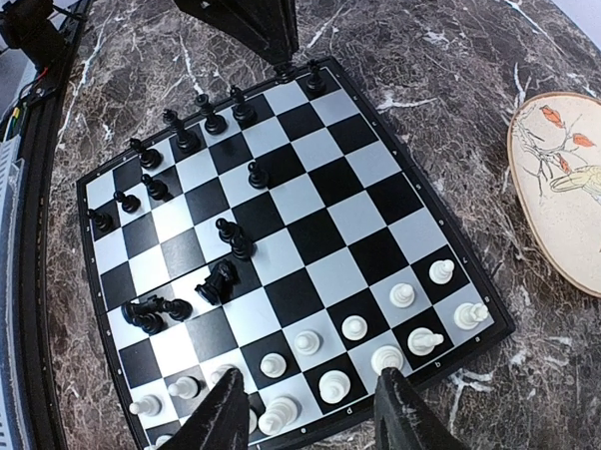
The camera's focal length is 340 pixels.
<question>to get to the oval beige plate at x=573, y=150, which way does the gripper go and how far on each axis</question>
<answer>Right by 241mm, up by 31mm and forward by 186mm</answer>
<question>The board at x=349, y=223 right of the gripper? Return a boolean.</question>
<answer>True</answer>
<question>By how much, and which way, is the black pawn at x=216, y=125 off to the side of the gripper?</question>
<answer>Left by 80mm</answer>
<question>Along the approach vector, what's the offset from the TCP to the black pawn at x=216, y=125?</question>
<answer>Roughly 216mm</answer>
<question>If the end effector travels 400mm straight along where it's pointed, does it stop short of the board? Return a boolean.</question>
<answer>False</answer>
